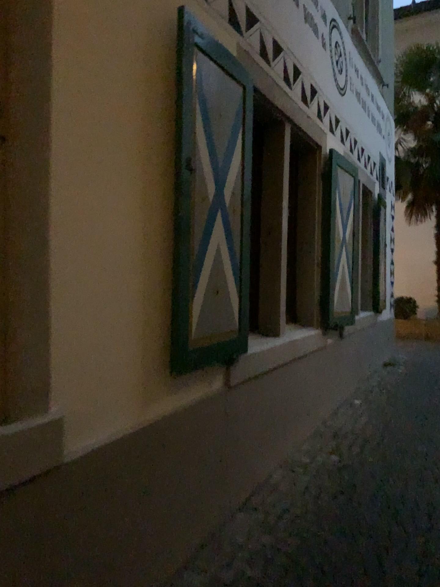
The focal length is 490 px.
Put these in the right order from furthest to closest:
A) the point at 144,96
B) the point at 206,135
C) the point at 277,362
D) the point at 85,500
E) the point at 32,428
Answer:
the point at 277,362
the point at 206,135
the point at 144,96
the point at 85,500
the point at 32,428

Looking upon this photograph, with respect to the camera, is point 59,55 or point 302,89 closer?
point 59,55

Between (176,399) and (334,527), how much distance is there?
1.13 m

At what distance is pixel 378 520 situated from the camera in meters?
2.61

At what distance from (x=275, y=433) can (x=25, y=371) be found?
2127 mm

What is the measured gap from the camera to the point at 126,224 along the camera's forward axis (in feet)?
6.08

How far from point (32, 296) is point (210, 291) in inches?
40.6

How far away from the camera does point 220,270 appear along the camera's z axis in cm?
241

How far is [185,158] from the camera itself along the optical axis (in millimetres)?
2070

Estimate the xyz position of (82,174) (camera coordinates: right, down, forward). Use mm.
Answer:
(-460, -380, 1644)

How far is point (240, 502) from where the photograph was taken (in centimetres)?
273

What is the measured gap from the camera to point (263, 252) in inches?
137

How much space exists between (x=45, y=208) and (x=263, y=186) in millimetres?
2223

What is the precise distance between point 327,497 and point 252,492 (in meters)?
0.44

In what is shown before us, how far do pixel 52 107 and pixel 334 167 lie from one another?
3.09 meters

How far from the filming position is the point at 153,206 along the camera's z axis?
2.01 m

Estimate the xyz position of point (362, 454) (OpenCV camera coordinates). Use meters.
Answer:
(1.03, 1.21, 3.53)

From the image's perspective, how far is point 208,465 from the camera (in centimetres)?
242

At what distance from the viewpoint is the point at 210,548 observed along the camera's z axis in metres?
2.30

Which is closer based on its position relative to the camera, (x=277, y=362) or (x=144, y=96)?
(x=144, y=96)

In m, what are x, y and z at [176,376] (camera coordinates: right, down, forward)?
(-0.19, 0.40, 2.19)

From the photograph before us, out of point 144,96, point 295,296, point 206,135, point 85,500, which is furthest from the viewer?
point 295,296

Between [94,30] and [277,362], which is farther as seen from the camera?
[277,362]
